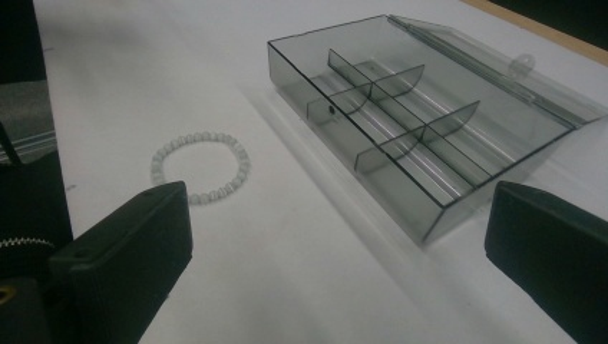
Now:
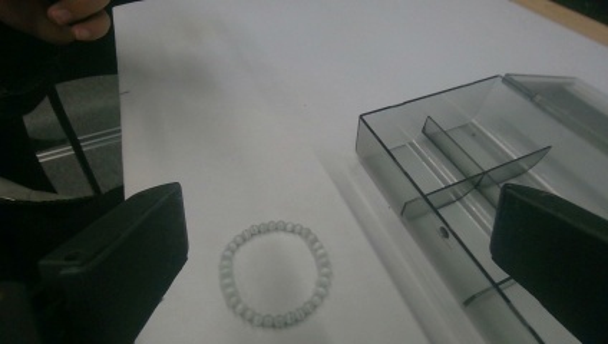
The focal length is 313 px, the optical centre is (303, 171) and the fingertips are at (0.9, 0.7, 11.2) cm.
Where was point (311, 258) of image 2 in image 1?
[233, 157]
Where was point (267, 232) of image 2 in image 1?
[194, 142]
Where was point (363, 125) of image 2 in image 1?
[272, 50]
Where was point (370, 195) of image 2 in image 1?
[285, 113]
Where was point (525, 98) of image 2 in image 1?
[403, 29]
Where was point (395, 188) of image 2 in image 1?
[300, 96]
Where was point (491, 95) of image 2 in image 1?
[381, 34]
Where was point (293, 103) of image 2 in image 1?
[216, 52]
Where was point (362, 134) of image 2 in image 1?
[272, 57]
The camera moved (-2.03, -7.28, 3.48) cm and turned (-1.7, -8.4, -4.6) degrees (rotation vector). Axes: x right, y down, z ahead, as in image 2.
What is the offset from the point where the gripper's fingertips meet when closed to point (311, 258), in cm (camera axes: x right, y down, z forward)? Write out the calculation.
In image 1: (233, 157)
Lens distortion: small
Corrected for the turn = (233, 157) rotated by (1.7, 8.4, 4.6) degrees = (282, 144)
Shift in y = 144 − 258 = -114 px
Pixels from centre = 144 − 171 = -27 px
Depth = (focal length × move down − pixels from centre × move ahead) ÷ shift = (313 × (-7.28) − (-27) × 3.48) ÷ (-114) = (-2278.64 − (-93.96)) ÷ (-114) = -2184.68 ÷ (-114) = 19.2 cm
Right of the camera = (x − centre x) × depth ÷ focal length = (311 − 303) × 19.2 ÷ 313 = 0.5 cm
Down from the camera = (y − centre y) × depth ÷ focal length = (258 − 171) × 19.2 ÷ 313 = 5.3 cm
From the fingertips = (right, down, depth) − fingertips = (0.5, 5.3, 19.2) − (0.9, 0.7, 11.2) = (-0.4, 4.6, 8.0) cm
Between the fingers? no
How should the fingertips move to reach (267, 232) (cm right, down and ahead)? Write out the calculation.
In image 1: (194, 142)
Lens distortion: small
Corrected for the turn = (194, 142) rotated by (1.7, 8.4, 4.6) degrees = (246, 127)
Shift in y = 127 − 232 = -105 px
Pixels from centre = 127 − 171 = -44 px
Depth = (focal length × move down − pixels from centre × move ahead) ÷ shift = (313 × (-7.28) − (-44) × 3.48) ÷ (-105) = (-2278.64 − (-153.12)) ÷ (-105) = -2125.52 ÷ (-105) = 20.2 cm
Right of the camera = (x − centre x) × depth ÷ focal length = (267 − 303) × 20.2 ÷ 313 = -2.3 cm
Down from the camera = (y − centre y) × depth ÷ focal length = (232 − 171) × 20.2 ÷ 313 = 3.9 cm
From the fingertips = (right, down, depth) − fingertips = (-2.3, 3.9, 20.2) − (0.9, 0.7, 11.2) = (-3.2, 3.2, 9.0) cm
Between the fingers? no
